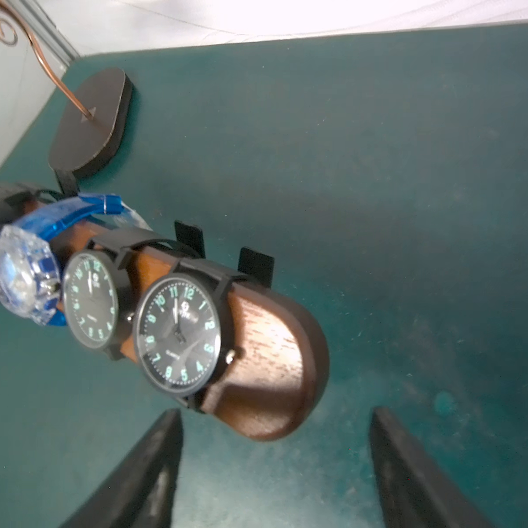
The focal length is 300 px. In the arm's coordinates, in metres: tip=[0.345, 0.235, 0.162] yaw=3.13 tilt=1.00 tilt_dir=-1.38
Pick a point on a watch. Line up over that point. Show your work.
Watch: at (25, 266)
Spot straight below the gripper: (274, 425)
Offset right in the picture ≈ -0.113 m
Offset up in the picture ≈ 0.060 m
Picture right, in the arm's axes = (cos(yaw), sin(yaw)) = (cos(3.13), sin(3.13)) = (-1.000, 0.012)
Picture up, in the arm's axes = (-sin(yaw), cos(yaw)) = (-0.012, -1.000)
Move = offset right * picture right + offset up * picture up = -0.113 * (-1.000, 0.012) + 0.060 * (-0.012, -1.000) = (0.112, -0.061) m
New position = tip + move = (0.345, 0.235) + (0.112, -0.061) = (0.457, 0.174) m
Distance to move = sqrt(0.112^2 + (-0.061)^2) = 0.128 m
Lined up before moving (within 0.02 m)? 0.128 >= 0.02, so no
